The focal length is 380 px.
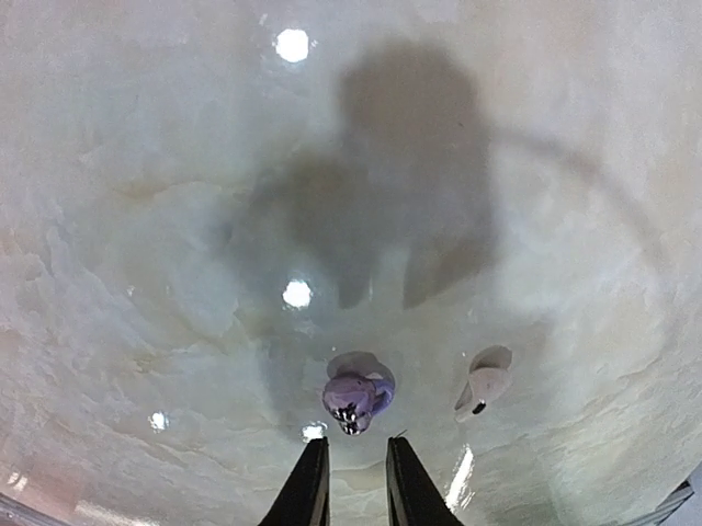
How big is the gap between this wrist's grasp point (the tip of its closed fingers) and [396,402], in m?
0.053

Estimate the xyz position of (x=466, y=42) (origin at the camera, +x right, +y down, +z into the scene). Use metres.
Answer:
(0.031, -0.059, 0.085)

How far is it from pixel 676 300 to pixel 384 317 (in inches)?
5.37

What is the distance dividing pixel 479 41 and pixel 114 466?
10.93 inches

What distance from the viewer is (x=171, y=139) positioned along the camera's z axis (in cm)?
9.6

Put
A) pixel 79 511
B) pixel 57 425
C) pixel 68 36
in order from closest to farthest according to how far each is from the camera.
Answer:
pixel 68 36 → pixel 57 425 → pixel 79 511

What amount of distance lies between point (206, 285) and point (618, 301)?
155 millimetres

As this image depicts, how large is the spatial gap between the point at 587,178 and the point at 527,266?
3.6 centimetres

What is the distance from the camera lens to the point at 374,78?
0.297 ft

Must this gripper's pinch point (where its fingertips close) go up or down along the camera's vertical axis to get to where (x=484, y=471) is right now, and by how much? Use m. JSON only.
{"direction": "down", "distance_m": 0.062}

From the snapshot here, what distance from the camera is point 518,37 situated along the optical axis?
8.4 centimetres

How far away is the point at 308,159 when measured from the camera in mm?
100

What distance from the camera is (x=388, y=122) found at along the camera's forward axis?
96mm

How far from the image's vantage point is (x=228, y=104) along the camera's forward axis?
0.092 metres

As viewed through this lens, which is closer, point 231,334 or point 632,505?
point 231,334

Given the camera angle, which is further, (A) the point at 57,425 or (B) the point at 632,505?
(B) the point at 632,505

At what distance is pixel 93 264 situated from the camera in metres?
0.114

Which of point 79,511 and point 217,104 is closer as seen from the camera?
point 217,104

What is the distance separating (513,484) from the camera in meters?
0.184

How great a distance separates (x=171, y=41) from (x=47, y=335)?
0.139 metres

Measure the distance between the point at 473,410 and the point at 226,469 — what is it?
0.427 ft

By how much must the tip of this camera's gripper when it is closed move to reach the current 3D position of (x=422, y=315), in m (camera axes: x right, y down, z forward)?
(0.022, -0.035, 0.031)

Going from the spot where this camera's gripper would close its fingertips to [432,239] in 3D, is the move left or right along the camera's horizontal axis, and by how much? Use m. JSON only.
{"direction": "right", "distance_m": 0.023}

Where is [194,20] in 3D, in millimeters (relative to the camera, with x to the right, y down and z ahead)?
(-43, -66, 81)

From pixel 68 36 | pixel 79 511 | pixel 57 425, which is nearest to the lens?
pixel 68 36

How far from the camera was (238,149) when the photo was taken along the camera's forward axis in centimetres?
9.8

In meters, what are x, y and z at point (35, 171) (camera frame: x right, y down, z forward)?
(-0.113, -0.032, 0.097)
